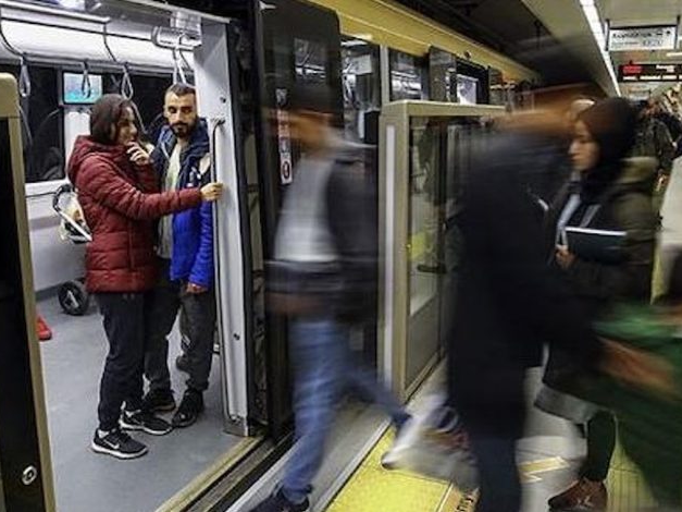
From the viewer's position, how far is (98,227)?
9.05 feet

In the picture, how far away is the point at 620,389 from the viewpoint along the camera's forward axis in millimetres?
1738

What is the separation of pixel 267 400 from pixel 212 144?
1080 millimetres

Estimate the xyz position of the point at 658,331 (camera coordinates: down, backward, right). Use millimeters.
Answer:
(189, -1748, 792)

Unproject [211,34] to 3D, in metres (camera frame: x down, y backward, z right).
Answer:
(-0.83, -2.63, -0.49)

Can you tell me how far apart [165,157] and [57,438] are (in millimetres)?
1342

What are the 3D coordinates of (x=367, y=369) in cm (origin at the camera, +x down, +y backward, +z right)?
(42, -260, 10)

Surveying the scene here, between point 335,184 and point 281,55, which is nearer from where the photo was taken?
point 335,184

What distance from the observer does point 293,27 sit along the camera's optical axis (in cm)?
282

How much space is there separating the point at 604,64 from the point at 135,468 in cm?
1618

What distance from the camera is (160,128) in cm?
359

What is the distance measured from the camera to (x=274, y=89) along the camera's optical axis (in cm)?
274

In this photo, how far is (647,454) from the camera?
5.74 feet

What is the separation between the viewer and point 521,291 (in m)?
1.62

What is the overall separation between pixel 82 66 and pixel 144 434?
310 centimetres

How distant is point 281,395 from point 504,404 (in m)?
1.38

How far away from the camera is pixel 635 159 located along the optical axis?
2.15 metres

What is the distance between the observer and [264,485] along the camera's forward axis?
108 inches

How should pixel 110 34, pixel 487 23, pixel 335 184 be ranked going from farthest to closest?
pixel 487 23
pixel 110 34
pixel 335 184

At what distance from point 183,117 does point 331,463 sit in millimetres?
1575

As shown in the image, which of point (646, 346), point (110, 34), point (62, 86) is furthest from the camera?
point (62, 86)

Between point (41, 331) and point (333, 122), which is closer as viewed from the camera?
point (333, 122)

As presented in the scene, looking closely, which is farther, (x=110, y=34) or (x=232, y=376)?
(x=110, y=34)
